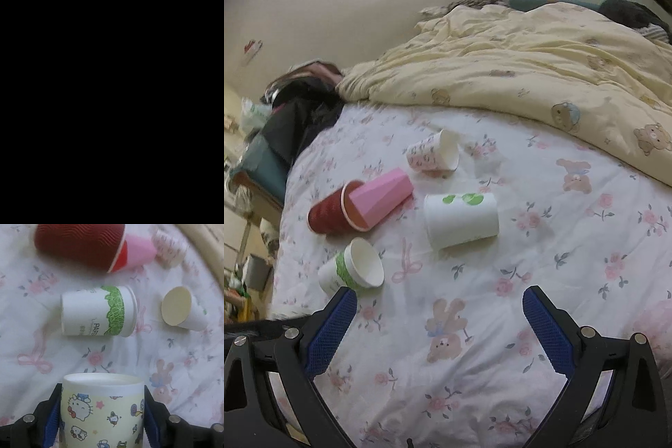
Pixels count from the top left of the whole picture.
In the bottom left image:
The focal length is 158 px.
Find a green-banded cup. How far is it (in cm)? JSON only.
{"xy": [97, 314], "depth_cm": 17.0}
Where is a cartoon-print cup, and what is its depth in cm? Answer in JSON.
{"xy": [101, 429], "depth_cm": 7.4}
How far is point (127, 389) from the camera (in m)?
0.082
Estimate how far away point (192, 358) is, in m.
0.285
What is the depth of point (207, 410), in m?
0.273
